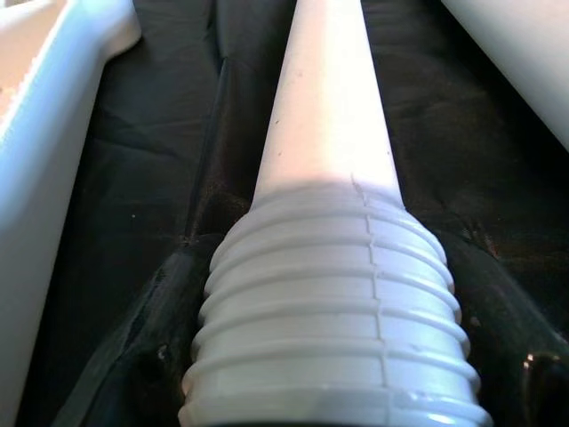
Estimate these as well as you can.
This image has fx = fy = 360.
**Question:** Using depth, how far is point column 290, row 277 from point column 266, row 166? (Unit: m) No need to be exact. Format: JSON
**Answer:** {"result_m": 0.04}

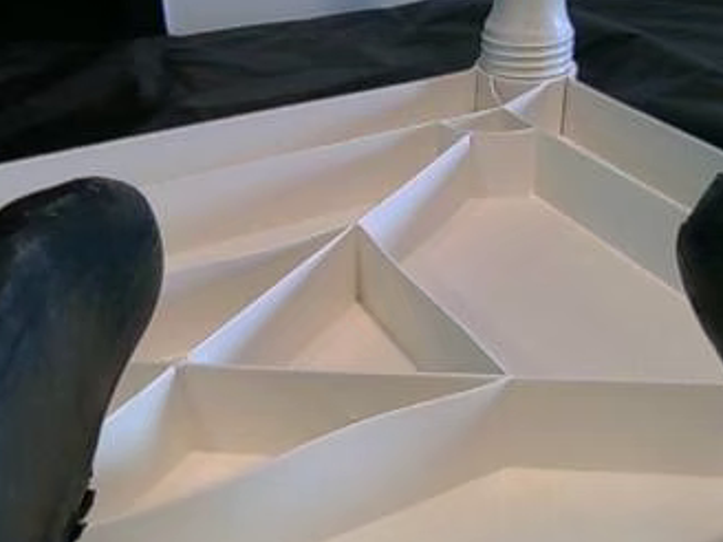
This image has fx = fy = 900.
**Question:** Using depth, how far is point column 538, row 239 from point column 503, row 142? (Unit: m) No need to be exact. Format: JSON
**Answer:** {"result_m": 0.06}

